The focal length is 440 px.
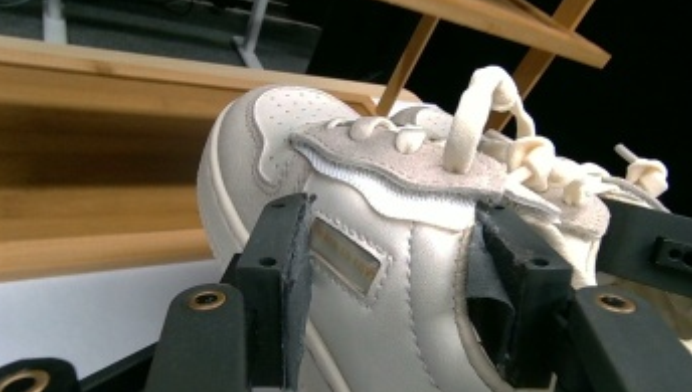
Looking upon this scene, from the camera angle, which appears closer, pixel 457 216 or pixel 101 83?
pixel 457 216

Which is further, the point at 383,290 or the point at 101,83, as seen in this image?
the point at 101,83

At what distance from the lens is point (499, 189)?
9.7 cm

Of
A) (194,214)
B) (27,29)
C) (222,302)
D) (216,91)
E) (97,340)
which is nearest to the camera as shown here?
(222,302)

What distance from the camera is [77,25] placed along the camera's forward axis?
64.06 inches

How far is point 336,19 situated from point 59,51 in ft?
4.66

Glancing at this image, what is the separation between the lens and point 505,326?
0.254 ft

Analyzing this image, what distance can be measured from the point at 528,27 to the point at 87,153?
11.86 inches

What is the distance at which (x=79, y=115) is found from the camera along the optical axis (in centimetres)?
33.2

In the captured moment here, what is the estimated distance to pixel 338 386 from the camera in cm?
9.3

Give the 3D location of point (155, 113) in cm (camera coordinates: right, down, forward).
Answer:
(-16.0, -6.9, 37.0)

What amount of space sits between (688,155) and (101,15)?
201.0cm

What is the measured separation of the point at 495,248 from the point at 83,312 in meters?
0.23

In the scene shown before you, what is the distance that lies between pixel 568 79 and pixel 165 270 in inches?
45.45

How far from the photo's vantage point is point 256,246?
0.256 feet

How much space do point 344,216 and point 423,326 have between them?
30 millimetres

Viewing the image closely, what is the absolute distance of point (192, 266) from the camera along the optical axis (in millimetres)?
276

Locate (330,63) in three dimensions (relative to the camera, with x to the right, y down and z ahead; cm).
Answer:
(-5.9, -52.5, 174.6)

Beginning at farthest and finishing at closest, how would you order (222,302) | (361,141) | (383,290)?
(361,141) → (383,290) → (222,302)

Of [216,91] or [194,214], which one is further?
[216,91]

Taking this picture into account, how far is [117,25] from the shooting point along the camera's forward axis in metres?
1.75

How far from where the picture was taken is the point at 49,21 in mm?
1550

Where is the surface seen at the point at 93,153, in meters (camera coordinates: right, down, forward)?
(-0.178, -0.030, 0.309)
